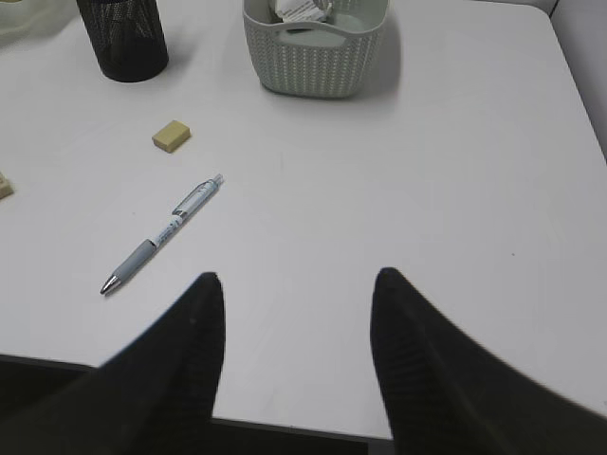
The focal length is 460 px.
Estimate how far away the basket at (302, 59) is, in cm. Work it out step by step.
True span ≈ 13.2 cm
Opposite edges: (249, 49), (377, 49)
Apparent span = 377 − 249 = 128 px
Distance from the camera = focal length × true span / apparent span = 460 × 13.2 / 128 = 47.4 cm
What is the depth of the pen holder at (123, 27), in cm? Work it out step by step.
True span ≈ 7.5 cm
Opposite edges: (92, 44), (162, 28)
Apparent span = √((162 − 92)² + (44 − 28)²) = 72 px
Distance from the camera = focal length × true span / apparent span = 460 × 7.5 / 72 = 47.9 cm
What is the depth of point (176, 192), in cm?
43.4
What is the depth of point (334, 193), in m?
0.438
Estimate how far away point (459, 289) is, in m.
0.380
